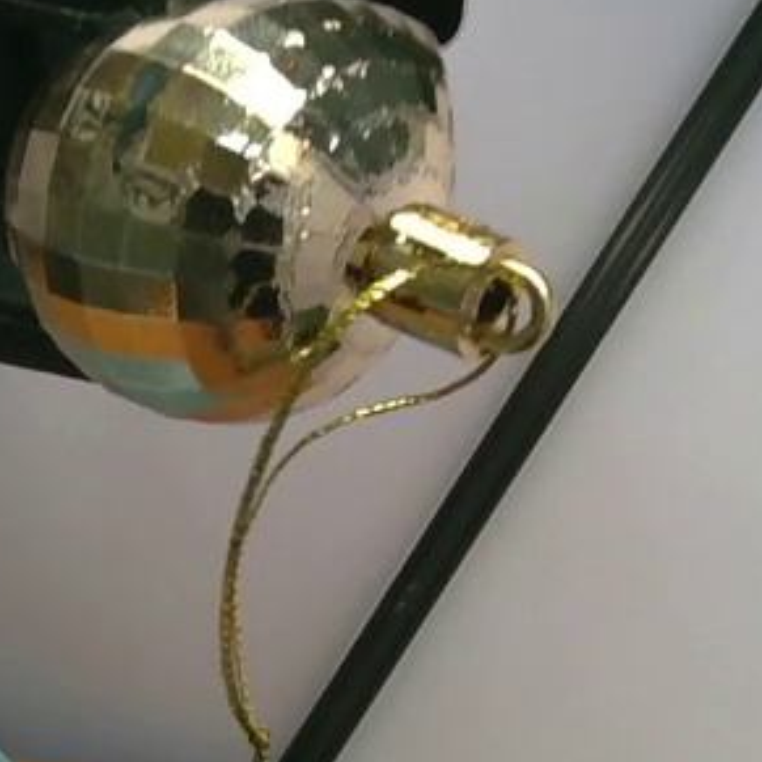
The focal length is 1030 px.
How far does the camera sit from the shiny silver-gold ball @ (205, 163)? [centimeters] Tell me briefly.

The camera is 7.5cm from the shiny silver-gold ball @ (205, 163).

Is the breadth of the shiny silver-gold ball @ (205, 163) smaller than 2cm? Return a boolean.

false

